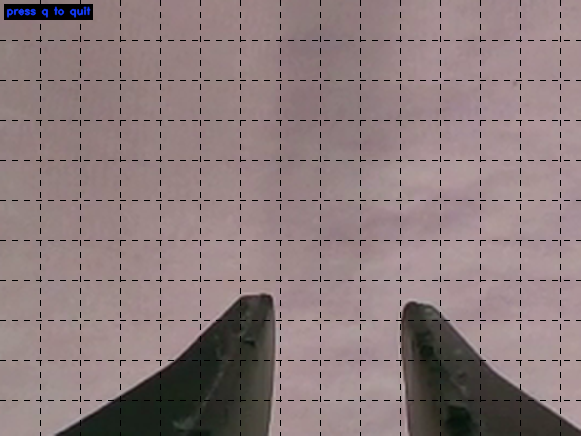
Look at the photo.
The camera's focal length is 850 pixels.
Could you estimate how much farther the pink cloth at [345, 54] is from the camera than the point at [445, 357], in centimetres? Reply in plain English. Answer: Depth difference is 7.1 cm.
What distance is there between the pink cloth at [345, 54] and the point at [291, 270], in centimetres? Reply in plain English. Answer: Straight line: 5.2 cm.
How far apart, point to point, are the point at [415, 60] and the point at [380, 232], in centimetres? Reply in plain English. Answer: It comes to 4.1 cm.
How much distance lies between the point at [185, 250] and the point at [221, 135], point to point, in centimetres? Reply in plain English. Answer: Just about 2.9 cm.
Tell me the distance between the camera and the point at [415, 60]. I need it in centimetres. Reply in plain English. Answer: Its depth is about 18.4 cm.
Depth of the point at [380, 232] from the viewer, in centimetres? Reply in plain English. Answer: Depth: 19.9 cm.
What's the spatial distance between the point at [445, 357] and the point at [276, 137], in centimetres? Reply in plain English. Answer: The distance is about 8.9 cm.
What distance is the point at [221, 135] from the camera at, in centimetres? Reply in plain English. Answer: Close to 18.9 cm.
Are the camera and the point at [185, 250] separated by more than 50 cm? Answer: No
